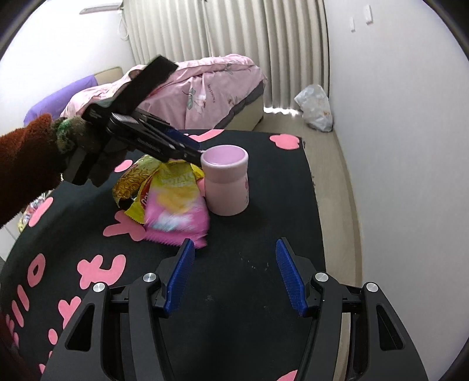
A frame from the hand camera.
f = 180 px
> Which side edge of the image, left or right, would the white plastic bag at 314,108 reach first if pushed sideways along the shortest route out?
Right.
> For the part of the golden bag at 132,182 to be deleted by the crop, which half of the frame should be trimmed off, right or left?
Left.
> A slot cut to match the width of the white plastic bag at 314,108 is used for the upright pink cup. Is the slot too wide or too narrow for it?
Too wide.
